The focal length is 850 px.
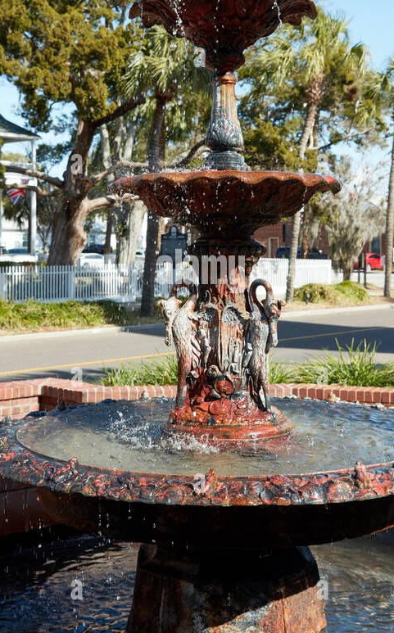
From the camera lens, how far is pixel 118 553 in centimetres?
653

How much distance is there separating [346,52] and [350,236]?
10.7 metres

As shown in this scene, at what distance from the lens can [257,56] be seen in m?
28.1

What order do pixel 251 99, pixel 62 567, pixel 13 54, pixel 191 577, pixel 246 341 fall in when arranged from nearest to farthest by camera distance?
pixel 191 577, pixel 246 341, pixel 62 567, pixel 13 54, pixel 251 99

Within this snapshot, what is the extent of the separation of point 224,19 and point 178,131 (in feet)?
82.5

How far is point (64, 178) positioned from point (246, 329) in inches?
865

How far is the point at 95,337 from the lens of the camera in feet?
68.5

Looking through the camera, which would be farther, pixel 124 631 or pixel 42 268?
pixel 42 268

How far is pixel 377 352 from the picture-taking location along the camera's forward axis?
50.8 ft

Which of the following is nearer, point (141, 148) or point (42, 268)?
point (42, 268)

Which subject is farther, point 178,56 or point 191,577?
point 178,56

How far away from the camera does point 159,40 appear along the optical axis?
2315 centimetres

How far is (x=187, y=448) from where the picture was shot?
16.2 ft

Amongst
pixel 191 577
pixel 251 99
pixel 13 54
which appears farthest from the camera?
pixel 251 99

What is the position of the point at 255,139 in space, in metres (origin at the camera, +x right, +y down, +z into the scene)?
(1.89, -5.68, 27.27)

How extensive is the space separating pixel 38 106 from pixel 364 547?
18699 millimetres

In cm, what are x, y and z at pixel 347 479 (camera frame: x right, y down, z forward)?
(70, 76, 398)

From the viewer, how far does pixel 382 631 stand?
512cm

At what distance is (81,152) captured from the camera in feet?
85.7

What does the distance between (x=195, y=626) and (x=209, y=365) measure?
5.16 ft

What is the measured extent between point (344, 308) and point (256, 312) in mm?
24943

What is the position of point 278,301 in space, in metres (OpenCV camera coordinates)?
(0.50, -0.09, 5.27)

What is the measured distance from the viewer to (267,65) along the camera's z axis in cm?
2731
